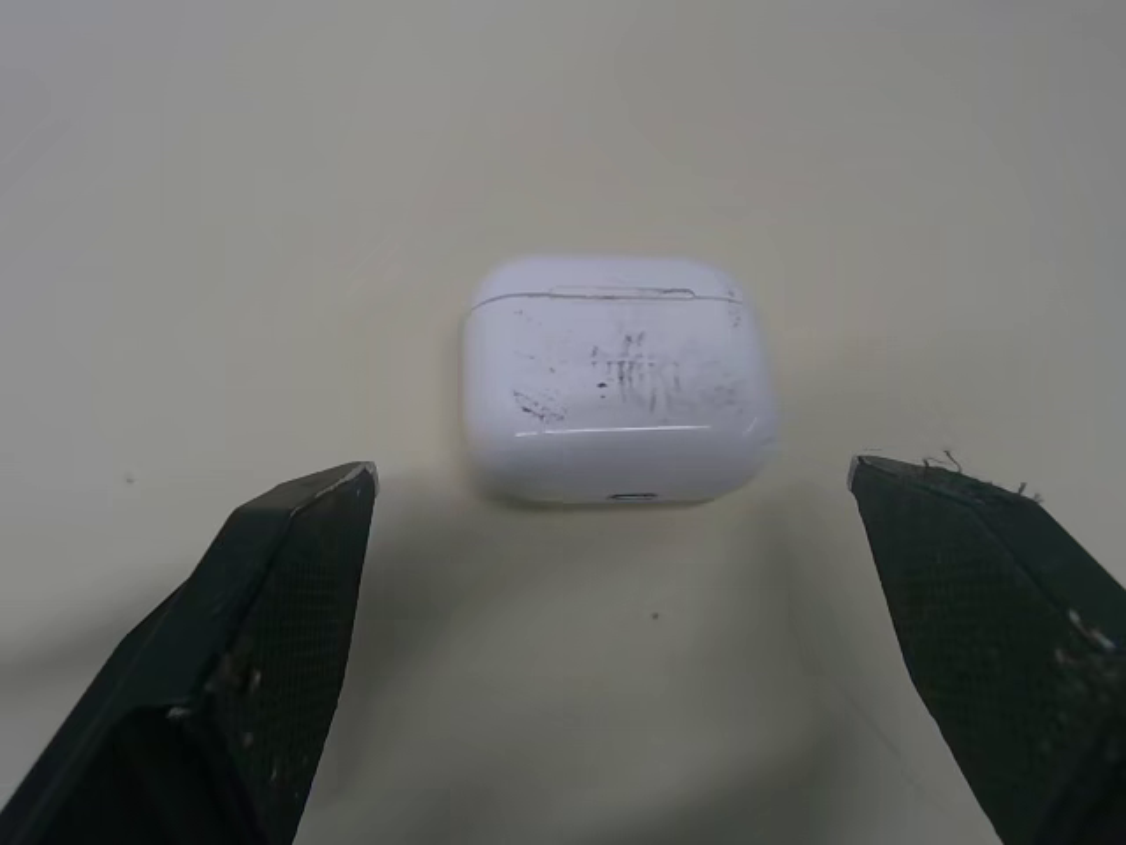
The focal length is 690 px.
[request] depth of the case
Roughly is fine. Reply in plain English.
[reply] Roughly 100mm.
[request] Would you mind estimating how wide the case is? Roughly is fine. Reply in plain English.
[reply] About 46mm.
